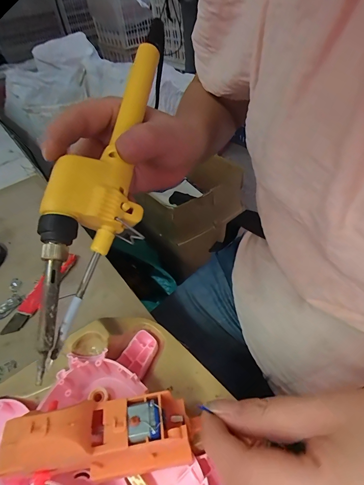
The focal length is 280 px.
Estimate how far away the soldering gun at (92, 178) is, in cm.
16.6
